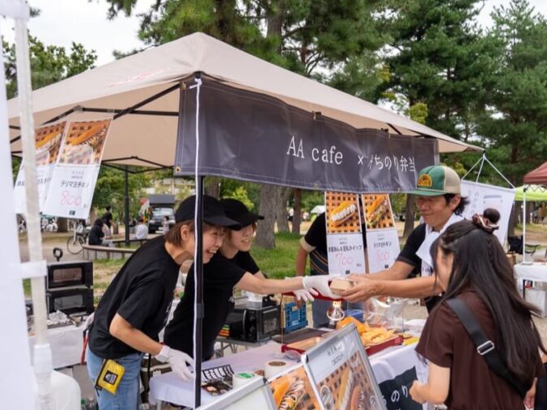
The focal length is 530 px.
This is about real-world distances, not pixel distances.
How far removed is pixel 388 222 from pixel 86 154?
2.51m

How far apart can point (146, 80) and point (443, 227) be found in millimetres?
2099

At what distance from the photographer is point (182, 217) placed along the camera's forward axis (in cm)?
280

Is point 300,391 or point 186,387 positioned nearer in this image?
point 300,391

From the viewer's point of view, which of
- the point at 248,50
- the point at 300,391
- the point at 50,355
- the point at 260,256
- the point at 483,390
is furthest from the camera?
the point at 260,256

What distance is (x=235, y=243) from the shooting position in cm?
367

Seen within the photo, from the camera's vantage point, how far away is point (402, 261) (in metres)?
3.80

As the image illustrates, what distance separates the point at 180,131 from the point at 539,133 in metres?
21.2

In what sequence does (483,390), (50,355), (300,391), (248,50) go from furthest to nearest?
(248,50), (300,391), (483,390), (50,355)

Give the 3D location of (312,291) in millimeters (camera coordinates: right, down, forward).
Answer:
(282, 623, 3744)

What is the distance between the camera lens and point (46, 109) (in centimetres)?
304

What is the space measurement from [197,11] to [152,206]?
35.6 metres

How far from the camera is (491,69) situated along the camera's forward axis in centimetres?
1981

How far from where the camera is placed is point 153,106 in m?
4.06

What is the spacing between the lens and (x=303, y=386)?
226 centimetres

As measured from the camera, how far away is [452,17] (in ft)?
64.3

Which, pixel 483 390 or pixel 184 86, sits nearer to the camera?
pixel 483 390

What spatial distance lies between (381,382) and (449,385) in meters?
1.59

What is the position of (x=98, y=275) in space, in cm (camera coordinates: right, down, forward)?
(-425, 171, 1278)

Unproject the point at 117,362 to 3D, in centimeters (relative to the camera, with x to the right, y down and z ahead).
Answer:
(-81, 82, 270)

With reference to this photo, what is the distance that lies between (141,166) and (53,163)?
3765 mm

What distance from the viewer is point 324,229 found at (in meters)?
5.41

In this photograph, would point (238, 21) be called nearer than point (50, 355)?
No
